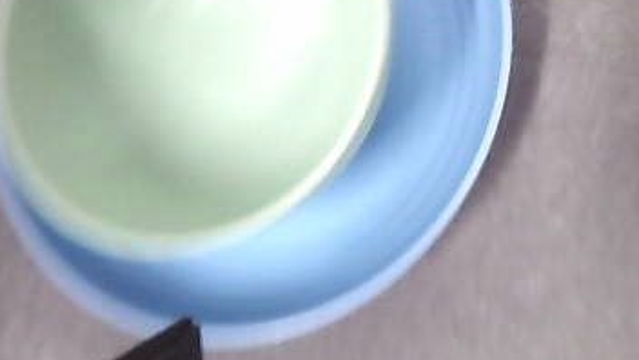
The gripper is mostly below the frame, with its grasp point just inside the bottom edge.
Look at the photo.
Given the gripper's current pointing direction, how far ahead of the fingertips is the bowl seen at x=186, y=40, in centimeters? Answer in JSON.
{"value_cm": 21.2}
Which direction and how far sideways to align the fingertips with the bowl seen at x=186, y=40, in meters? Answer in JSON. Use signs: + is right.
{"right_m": -0.099}
